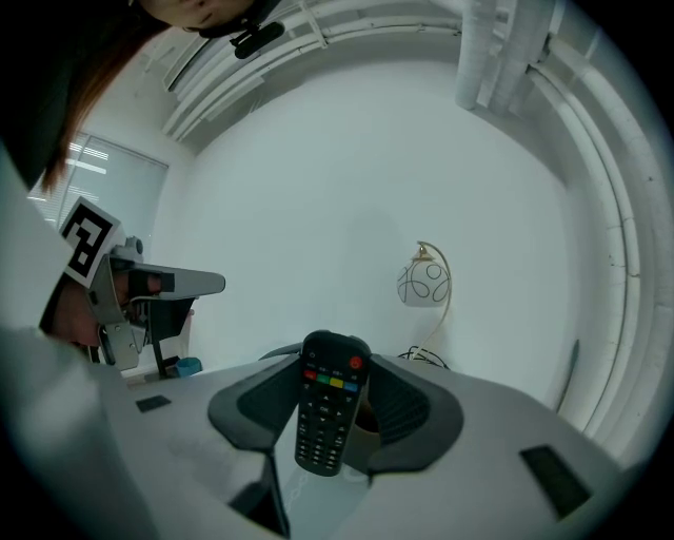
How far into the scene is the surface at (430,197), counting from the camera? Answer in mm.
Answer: 533 mm.
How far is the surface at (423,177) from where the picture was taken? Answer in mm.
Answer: 541 mm.
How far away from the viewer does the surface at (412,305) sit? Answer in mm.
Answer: 346 mm.
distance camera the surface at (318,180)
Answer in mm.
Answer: 697 mm.
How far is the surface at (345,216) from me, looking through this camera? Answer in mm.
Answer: 645 mm.
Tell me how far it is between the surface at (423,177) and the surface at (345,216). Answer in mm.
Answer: 364 mm.
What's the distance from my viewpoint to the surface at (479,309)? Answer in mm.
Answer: 456 mm.
